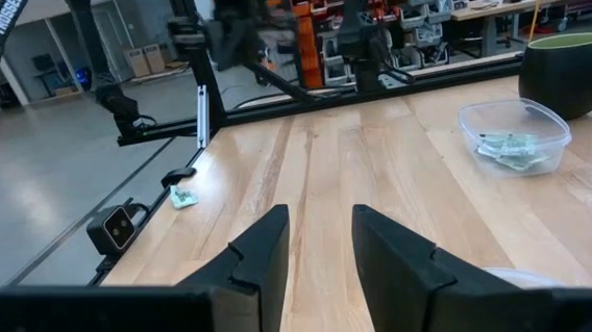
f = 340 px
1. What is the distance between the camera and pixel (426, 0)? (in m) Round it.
1.85 metres
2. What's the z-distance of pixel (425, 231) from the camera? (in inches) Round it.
14 inches
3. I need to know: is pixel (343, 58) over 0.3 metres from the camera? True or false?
True
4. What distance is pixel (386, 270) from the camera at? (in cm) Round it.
8 centimetres
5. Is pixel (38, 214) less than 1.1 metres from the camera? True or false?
False
